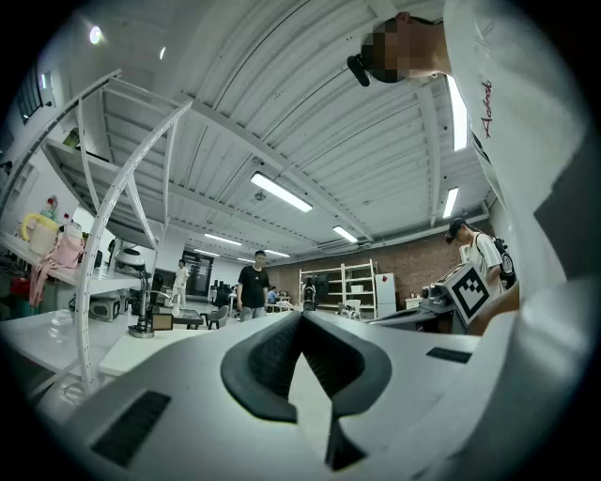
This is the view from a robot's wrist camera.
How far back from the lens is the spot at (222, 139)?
1.60 metres

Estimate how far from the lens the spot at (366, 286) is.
4.29 metres

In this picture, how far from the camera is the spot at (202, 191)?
2.61 metres

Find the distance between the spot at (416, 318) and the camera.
0.14 metres

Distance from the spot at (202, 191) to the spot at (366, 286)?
5.32 metres

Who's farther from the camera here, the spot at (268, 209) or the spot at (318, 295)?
the spot at (318, 295)

